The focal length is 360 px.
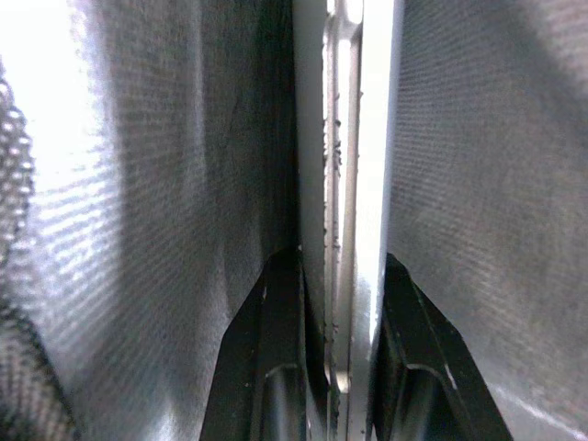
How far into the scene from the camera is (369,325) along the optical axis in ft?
0.206

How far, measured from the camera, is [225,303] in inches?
4.10

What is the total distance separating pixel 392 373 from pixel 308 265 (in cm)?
2.4

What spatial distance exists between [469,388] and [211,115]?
0.247ft

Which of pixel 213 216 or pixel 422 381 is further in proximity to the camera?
pixel 213 216

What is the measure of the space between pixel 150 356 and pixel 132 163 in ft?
0.124

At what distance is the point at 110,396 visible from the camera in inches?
2.45

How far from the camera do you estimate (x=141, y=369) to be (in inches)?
2.71

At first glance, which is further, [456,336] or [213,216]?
[213,216]

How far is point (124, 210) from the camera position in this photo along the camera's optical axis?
6.1cm

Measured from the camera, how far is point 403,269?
7.8 centimetres

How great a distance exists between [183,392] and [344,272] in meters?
0.053

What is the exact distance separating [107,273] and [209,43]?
54mm

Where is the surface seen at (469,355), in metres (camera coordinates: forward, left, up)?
(0.062, -0.030, -0.023)

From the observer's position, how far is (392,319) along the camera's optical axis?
0.066 metres

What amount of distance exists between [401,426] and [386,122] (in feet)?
0.170

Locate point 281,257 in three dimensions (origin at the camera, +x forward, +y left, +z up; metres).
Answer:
(0.079, 0.003, -0.008)

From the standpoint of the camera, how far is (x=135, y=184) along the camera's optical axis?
0.062 metres

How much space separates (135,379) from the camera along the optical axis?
0.067 m

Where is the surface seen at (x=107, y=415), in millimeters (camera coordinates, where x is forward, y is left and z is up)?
(62, 32, -34)
